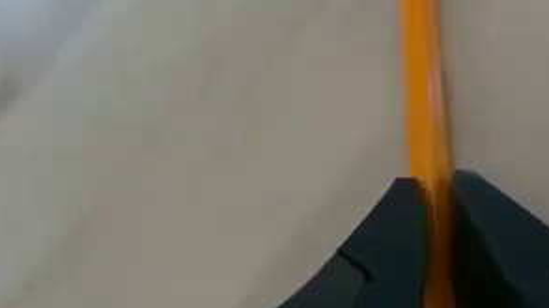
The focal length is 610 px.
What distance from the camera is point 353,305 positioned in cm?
6.3

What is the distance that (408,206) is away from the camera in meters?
0.09

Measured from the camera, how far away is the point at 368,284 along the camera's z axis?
67 millimetres

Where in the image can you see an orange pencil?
(411, 2)

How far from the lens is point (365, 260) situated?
73mm

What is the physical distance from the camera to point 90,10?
150 mm
